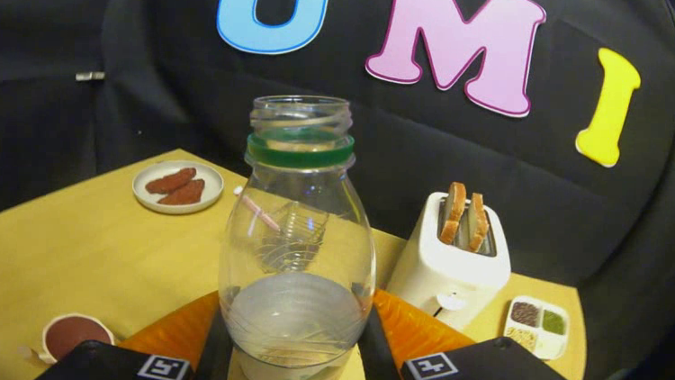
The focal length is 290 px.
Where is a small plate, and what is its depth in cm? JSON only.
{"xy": [160, 169], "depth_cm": 65.7}
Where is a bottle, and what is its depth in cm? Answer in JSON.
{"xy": [296, 266], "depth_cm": 9.2}
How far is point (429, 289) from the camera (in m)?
0.27
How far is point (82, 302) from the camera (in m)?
0.29
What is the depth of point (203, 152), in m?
0.84
